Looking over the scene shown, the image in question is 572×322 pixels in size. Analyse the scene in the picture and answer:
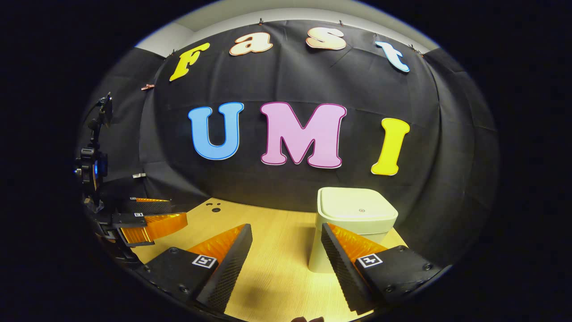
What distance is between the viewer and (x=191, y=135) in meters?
0.626

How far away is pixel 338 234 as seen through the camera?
113 mm

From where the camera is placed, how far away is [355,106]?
0.498m

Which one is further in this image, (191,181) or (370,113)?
(191,181)

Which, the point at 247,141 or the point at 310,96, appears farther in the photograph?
the point at 247,141

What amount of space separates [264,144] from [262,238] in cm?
47.3

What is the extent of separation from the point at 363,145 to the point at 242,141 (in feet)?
1.776

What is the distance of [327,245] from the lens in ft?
0.369

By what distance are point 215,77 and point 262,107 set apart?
1.096ft

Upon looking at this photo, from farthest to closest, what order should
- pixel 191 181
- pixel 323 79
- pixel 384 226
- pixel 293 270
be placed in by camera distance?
1. pixel 191 181
2. pixel 323 79
3. pixel 293 270
4. pixel 384 226

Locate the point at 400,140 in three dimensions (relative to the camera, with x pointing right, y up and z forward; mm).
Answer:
(526, 129, 495)

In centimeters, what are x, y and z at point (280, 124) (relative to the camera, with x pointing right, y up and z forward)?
(-2.5, 19.1, 57.5)

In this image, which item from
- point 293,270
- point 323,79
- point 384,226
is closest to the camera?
point 384,226

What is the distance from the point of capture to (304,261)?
15.82 inches

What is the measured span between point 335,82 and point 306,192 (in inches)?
23.58

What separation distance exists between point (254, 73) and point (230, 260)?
703 millimetres

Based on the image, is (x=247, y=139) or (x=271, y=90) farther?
(x=247, y=139)

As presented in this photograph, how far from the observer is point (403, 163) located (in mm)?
536

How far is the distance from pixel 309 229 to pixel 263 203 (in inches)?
12.84

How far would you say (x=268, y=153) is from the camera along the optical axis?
632 millimetres

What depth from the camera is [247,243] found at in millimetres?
118

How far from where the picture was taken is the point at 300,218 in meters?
0.713

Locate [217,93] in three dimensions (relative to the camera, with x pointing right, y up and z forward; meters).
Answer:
(-0.331, 0.392, 0.549)
